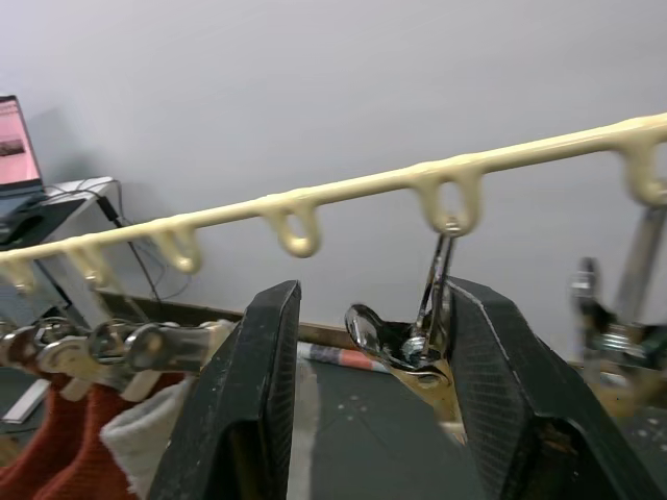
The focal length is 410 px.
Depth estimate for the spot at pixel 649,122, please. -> 7.9 cm
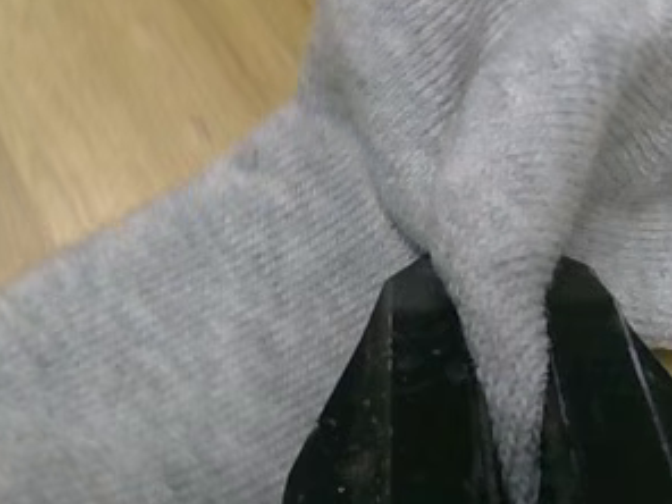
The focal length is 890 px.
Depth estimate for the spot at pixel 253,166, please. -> 10.6 cm
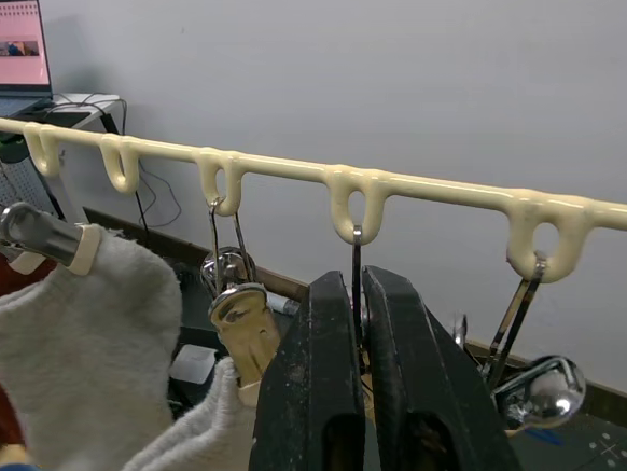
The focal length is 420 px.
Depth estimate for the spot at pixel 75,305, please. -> 21.4 cm
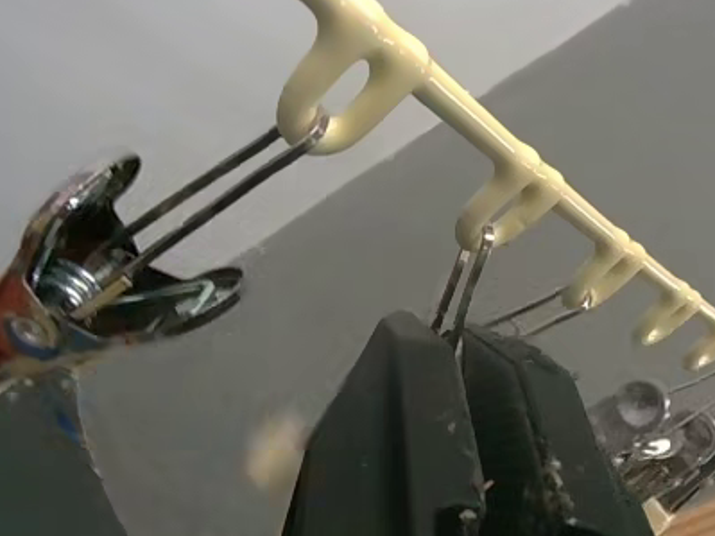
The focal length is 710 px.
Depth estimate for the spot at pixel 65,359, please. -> 12.9 cm
